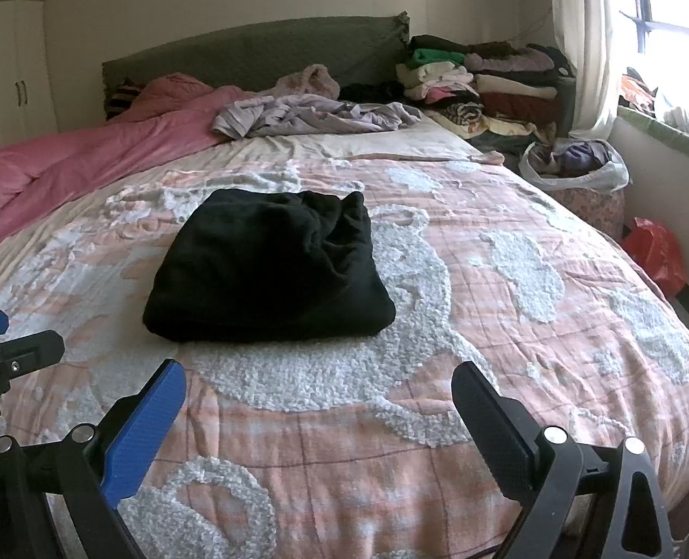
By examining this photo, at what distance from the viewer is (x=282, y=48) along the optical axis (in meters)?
1.64

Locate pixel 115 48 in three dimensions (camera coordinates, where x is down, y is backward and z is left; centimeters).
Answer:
(-173.2, -154.8, 167.2)

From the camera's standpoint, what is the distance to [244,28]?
1610 mm

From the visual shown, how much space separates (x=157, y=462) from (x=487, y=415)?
207mm

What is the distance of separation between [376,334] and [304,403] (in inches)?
3.21

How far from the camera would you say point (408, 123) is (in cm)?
101.8

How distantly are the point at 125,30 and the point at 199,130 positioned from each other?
1.81m

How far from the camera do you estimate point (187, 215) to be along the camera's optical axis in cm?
46.8

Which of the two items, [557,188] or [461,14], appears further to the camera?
[461,14]

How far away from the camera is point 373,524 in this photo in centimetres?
15.0

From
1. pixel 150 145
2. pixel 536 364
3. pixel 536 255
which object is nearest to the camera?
pixel 536 364

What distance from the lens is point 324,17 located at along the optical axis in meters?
1.67

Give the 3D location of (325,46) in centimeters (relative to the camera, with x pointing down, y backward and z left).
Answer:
(-142.6, -165.6, 9.2)

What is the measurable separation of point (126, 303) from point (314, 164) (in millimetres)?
510

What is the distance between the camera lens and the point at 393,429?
0.20 m

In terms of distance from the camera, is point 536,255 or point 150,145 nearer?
point 536,255

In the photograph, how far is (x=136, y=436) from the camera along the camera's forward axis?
0.07m

